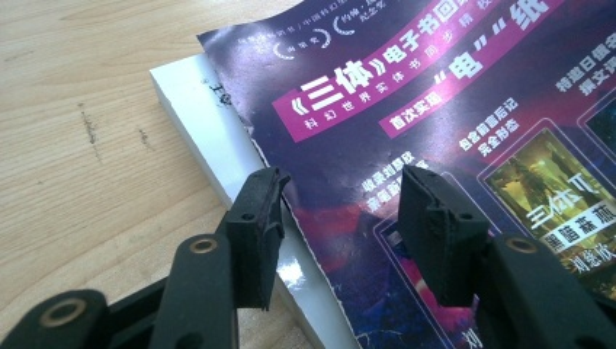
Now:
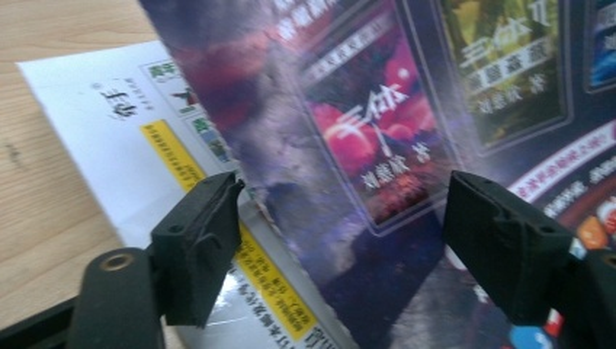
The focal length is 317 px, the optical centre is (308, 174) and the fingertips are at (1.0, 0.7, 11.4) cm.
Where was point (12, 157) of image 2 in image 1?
[143, 140]
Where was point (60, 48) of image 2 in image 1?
[171, 49]
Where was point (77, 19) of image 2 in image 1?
[181, 23]
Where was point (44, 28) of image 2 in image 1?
[158, 34]
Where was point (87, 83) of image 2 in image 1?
[199, 79]
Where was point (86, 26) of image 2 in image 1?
[187, 29]
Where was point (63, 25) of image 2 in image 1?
[171, 29]
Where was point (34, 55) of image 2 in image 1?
[153, 58]
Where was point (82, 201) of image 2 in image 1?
[195, 175]
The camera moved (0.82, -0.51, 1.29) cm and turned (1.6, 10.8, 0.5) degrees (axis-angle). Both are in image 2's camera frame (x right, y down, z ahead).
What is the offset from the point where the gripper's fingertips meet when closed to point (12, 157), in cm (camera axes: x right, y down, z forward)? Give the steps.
Match in image 1: (143, 140)
Lens distortion: small
Without the rotation = (143, 140) rotated by (-1.6, -10.8, -0.5) degrees = (58, 147)
Parallax in x = 58 - 12 = 46 px
Pixels from centre = 58 - 308 = -250 px
Depth = (focal length · move right - pixels from centre · move ahead) / parallax = (317 · 0.82 - (-250) · 1.29) / 46 = (259.94 - (-322.5)) / 46 = 582.44 / 46 = 12.7 cm
Right of the camera = (x - centre x) · depth / focal length = (12 - 308) · 12.7 / 317 = -11.9 cm
Down from the camera = (y - centre y) · depth / focal length = (157 - 174) · 12.7 / 317 = -0.7 cm
From the fingertips = (right, down, depth) - fingertips = (-11.9, -0.7, 12.7) - (1.0, 0.7, 11.4) = (-12.9, -1.4, 1.3) cm
Is that point where the fingertips would close? no
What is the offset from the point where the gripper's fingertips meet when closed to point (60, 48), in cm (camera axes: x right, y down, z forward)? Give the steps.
Match in image 1: (171, 49)
Lens distortion: small
Without the rotation = (171, 49) rotated by (-1.6, -10.8, -0.5) degrees = (94, 48)
Parallax in x = 94 - 60 = 34 px
Pixels from centre = 94 - 308 = -214 px
Depth = (focal length · move right - pixels from centre · move ahead) / parallax = (317 · 0.82 - (-214) · 1.29) / 34 = (259.94 - (-276.06)) / 34 = 536 / 34 = 15.8 cm
Right of the camera ≈ -12.6 cm
Down from the camera ≈ -6.4 cm
From the fingertips = (right, down, depth) - fingertips = (-12.6, -6.4, 15.8) - (1.0, 0.7, 11.4) = (-13.6, -7.1, 4.4) cm
Is that point where the fingertips would close? no
